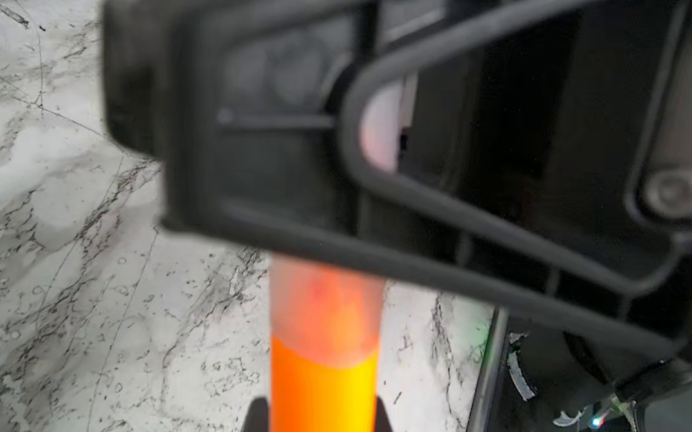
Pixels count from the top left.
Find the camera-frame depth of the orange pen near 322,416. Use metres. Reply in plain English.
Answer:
From where the picture was taken, the orange pen near 322,416 is about 0.061 m away.
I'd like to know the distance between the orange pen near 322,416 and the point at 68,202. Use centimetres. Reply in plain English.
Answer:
In the real scene, the orange pen near 322,416 and the point at 68,202 are separated by 32.5 cm, point to point.
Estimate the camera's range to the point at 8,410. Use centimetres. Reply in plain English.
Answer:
The point at 8,410 appears at a camera distance of 22.8 cm.
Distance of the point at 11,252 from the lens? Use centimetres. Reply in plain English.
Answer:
In this image, the depth of the point at 11,252 is roughly 27.2 cm.
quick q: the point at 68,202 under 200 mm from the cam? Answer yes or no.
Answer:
No.
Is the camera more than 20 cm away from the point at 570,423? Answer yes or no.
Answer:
Yes.
